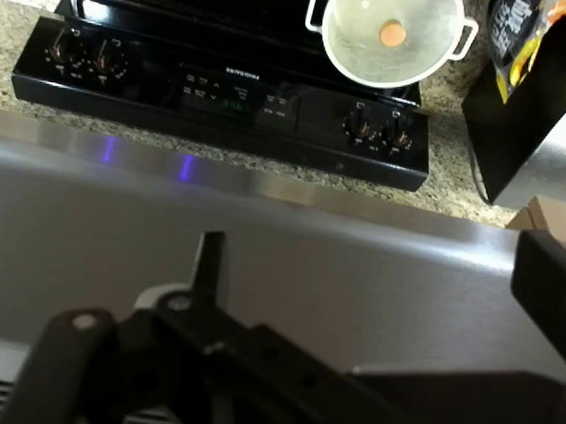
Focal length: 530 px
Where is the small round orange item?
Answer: It is inside the white pot.
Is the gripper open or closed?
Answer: The gripper appears to be open, with its dark fingers spread apart.
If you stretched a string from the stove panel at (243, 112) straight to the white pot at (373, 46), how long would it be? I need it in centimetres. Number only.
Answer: 25.9
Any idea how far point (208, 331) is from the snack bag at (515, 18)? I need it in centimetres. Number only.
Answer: 91.7
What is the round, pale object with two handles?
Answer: A pot
